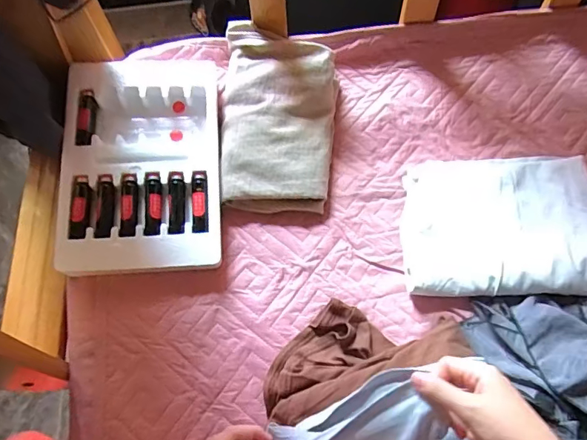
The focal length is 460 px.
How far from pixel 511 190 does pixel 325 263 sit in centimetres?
26.6

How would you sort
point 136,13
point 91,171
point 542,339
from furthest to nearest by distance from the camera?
point 136,13 → point 91,171 → point 542,339

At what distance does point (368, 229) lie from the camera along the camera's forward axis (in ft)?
2.034

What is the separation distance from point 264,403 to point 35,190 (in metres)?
0.430

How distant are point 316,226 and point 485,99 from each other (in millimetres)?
330

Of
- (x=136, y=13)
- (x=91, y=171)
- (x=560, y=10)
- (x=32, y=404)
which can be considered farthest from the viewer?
(x=136, y=13)

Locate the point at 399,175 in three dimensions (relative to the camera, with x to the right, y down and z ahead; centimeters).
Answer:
(14.9, -6.2, 64.9)

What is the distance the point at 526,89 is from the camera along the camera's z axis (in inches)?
27.52

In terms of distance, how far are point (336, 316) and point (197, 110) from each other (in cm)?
34.5

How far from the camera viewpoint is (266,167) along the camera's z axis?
609mm

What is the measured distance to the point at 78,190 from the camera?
58.3 cm

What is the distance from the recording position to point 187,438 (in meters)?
0.509

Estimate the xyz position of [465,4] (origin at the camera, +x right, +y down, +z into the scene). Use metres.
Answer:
(0.422, -0.529, 1.128)

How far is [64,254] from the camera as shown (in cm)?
55.6

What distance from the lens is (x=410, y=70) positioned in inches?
28.00

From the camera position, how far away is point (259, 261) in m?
0.606

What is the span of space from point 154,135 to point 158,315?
24.1cm

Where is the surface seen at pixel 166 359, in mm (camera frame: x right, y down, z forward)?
(-151, 166, 544)

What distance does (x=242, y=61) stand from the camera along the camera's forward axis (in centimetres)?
65.9

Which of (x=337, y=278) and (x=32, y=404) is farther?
(x=32, y=404)

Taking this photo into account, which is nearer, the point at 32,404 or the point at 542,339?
the point at 542,339

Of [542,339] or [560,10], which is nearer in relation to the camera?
[542,339]

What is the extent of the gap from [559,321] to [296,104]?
0.422 m
